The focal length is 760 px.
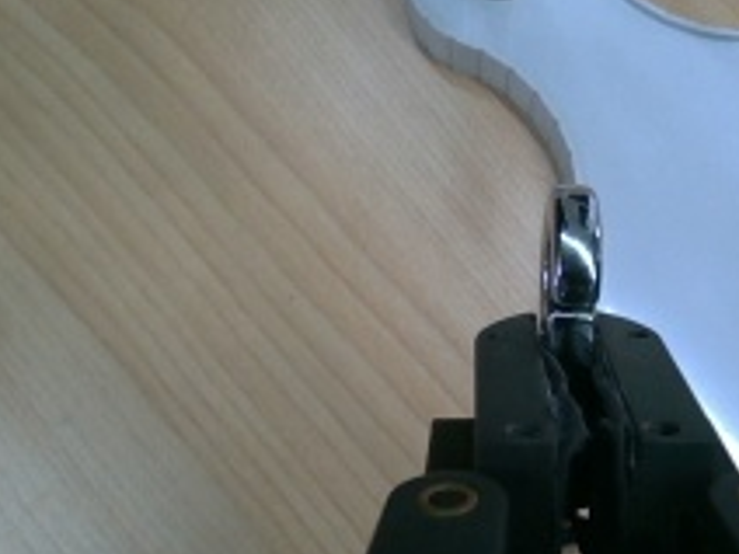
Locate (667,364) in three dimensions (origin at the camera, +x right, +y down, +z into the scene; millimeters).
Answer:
(37, 11, 89)

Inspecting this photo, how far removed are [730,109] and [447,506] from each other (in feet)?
0.610

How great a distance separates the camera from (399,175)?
0.233m

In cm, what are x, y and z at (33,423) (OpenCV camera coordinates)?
(-9.3, 4.2, 22.8)

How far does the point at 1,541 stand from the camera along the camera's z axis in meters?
0.221

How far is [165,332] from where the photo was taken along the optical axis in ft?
0.754

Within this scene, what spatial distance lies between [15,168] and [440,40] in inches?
5.24

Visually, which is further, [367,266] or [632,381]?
[367,266]

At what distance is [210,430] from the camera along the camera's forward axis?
221mm

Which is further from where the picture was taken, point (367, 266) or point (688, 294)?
point (367, 266)

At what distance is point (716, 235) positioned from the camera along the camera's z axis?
8.05 inches

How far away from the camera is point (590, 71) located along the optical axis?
222 millimetres

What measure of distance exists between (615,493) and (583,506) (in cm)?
1.1

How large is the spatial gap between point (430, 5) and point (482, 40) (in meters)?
0.019

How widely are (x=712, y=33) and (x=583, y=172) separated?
6.1cm

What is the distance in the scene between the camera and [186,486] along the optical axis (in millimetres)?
218

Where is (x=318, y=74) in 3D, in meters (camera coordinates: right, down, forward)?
(-0.014, -0.062, 0.245)

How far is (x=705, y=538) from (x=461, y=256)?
160 mm

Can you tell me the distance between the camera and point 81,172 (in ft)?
0.807

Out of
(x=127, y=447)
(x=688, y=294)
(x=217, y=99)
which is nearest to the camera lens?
(x=688, y=294)

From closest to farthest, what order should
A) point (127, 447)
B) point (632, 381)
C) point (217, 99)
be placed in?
point (632, 381), point (127, 447), point (217, 99)

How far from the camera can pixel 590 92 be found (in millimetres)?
220
